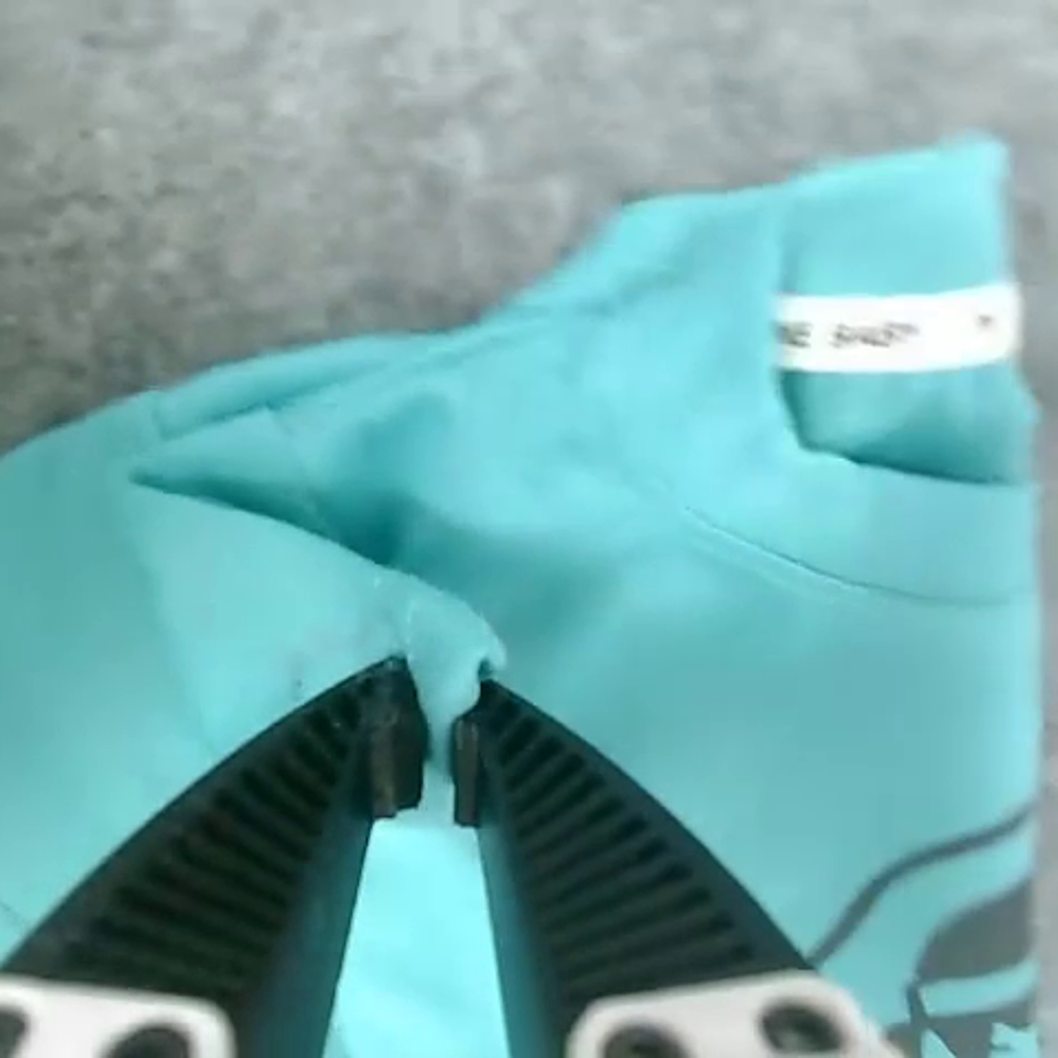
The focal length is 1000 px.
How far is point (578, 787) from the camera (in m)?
0.11
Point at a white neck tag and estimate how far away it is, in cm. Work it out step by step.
Position in the image: (889, 333)
Edges: (779, 338), (1019, 325)
Apparent span = √((1019 - 779)² + (338 - 325)²) = 240 px
Actual span ≈ 3.4 cm
Depth = focal length × actual span / apparent span = 1000 × 3.4 / 240 = 14.2 cm
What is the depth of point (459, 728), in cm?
12.4
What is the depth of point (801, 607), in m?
0.15
